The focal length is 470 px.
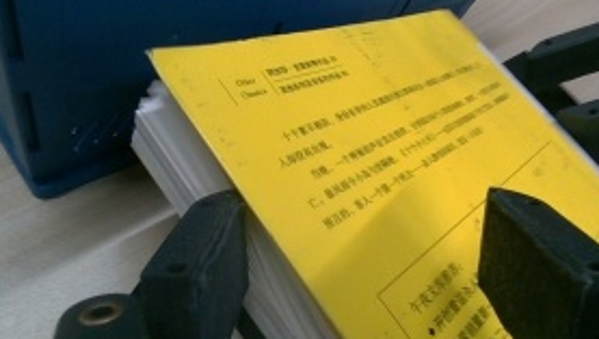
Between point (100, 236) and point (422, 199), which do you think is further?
point (100, 236)

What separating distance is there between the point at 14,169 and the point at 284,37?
0.10m

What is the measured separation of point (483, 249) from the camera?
0.09 m

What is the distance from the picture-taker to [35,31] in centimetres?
10.5

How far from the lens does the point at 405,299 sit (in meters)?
0.11

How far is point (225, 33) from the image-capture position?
5.91 inches

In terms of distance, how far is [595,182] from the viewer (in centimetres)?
17.3

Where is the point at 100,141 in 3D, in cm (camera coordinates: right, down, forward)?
(-6.3, -0.9, 15.3)

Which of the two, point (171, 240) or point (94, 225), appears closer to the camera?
point (171, 240)

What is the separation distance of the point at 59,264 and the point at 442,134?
126 mm

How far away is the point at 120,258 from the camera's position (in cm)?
15.1

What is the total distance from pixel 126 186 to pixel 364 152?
0.09 meters

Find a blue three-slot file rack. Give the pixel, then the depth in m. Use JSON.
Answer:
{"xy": [130, 33], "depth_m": 0.124}

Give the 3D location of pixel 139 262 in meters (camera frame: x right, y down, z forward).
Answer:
(-0.051, 0.030, 0.152)

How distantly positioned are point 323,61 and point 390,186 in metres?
0.05

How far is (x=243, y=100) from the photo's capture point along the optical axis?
0.404 ft

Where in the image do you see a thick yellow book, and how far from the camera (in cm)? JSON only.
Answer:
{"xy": [381, 152], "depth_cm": 13.3}

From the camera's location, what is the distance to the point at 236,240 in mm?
87

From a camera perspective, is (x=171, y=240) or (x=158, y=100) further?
(x=158, y=100)
